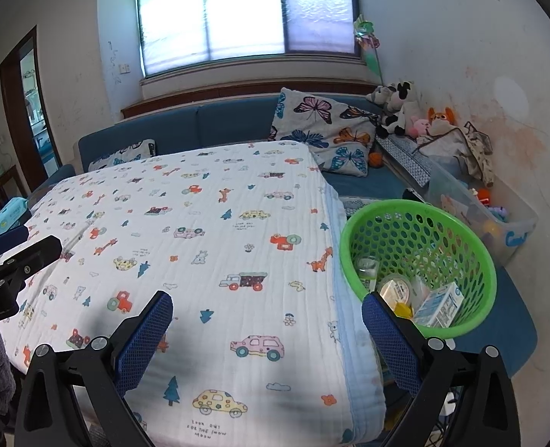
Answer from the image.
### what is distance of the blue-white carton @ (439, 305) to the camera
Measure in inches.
It's 11.1 in away.

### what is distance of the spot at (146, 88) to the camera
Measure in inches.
It's 67.0 in away.

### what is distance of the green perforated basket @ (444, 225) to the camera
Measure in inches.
It's 14.0 in away.

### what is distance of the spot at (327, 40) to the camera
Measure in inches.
It's 63.1 in away.

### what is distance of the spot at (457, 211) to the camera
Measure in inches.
It's 23.9 in away.

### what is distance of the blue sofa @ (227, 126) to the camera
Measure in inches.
It's 51.5 in away.

